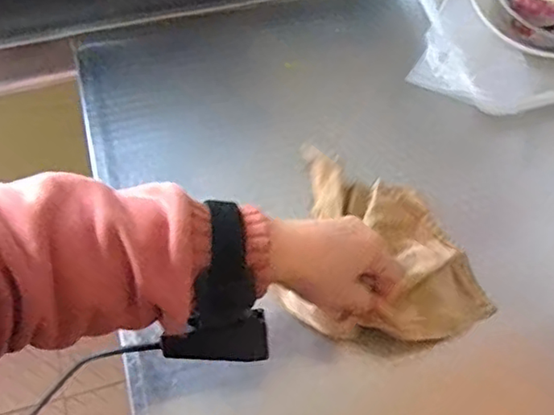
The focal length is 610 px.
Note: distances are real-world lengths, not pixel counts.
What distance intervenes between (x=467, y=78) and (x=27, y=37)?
44.2 centimetres

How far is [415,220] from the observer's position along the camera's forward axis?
0.530 metres

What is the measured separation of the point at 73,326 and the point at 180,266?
0.065 m

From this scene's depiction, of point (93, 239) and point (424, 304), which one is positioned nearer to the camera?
point (93, 239)

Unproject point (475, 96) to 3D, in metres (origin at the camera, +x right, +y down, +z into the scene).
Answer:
(0.190, -0.107, 0.576)

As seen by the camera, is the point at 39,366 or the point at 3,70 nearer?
the point at 3,70

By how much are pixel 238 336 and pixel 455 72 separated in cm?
34.4

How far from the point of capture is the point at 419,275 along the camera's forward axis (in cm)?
49.4

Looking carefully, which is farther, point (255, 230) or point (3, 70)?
point (3, 70)

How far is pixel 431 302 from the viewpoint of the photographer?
48.5 cm

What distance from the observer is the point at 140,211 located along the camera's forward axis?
0.348 metres

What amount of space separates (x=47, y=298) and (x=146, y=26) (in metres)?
0.387

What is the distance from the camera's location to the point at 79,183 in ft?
1.136

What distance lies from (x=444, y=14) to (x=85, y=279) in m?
0.452

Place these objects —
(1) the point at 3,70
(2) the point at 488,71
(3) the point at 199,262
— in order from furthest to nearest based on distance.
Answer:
(1) the point at 3,70, (2) the point at 488,71, (3) the point at 199,262

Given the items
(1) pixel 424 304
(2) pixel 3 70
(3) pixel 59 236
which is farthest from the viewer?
(2) pixel 3 70

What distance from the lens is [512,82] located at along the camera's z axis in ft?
1.865

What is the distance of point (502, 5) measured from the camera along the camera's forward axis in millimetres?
620

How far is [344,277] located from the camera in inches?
15.88

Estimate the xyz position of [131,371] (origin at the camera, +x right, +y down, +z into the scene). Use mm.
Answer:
(-115, 130, 486)

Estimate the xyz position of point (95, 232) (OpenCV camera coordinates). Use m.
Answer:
(-0.096, 0.013, 0.325)

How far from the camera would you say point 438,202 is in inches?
29.46

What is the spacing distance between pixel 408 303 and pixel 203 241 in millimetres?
203
